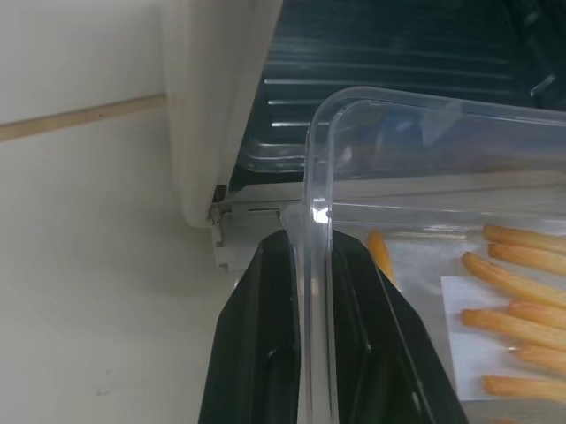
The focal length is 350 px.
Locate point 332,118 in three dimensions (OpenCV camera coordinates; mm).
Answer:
(14, -26, 96)

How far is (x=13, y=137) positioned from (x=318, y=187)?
189 millimetres

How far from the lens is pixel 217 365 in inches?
2.38

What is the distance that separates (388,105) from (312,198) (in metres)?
0.038

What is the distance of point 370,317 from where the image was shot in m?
0.062

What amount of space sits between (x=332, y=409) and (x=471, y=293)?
97 millimetres

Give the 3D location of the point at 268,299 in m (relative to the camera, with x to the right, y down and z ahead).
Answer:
(-0.003, 0.016, 0.067)

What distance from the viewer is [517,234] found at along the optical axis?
0.471 ft

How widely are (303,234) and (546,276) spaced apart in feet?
0.378

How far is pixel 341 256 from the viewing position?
7.7 centimetres

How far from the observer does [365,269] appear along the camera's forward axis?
7.4 cm

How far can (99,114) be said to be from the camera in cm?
20.1

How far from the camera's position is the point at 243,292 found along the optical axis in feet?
0.232

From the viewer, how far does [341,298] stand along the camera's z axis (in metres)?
0.069

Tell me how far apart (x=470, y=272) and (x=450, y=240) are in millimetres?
17

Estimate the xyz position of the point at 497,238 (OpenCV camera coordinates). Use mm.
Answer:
(89, 11, 144)

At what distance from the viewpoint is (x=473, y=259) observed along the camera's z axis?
140mm

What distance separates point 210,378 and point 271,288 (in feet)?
0.063
